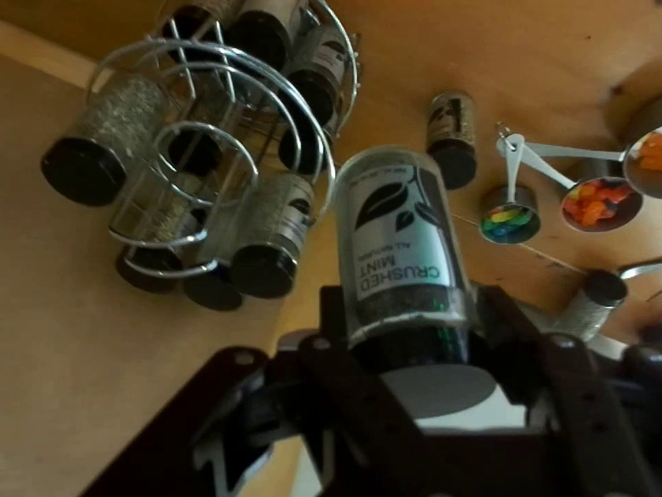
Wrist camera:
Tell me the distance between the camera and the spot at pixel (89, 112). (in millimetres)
In this image, the depth of the spot at pixel (89, 112) is roughly 306 mm.
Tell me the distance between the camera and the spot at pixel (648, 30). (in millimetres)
In this image, the depth of the spot at pixel (648, 30) is roughly 396 mm.
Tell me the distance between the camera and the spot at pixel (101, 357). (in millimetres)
In this image, the depth of the spot at pixel (101, 357) is roughly 359 mm.
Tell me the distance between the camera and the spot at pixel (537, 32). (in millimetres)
In this image, the depth of the spot at pixel (537, 32) is roughly 410 mm.
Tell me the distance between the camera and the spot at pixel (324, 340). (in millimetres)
In this image, the depth of the spot at pixel (324, 340) is roughly 125 mm.
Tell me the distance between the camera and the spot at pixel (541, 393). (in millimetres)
In this image, the depth of the spot at pixel (541, 393) is roughly 110 mm.
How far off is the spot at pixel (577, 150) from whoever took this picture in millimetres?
In this image, the depth of the spot at pixel (577, 150) is roughly 445 mm.
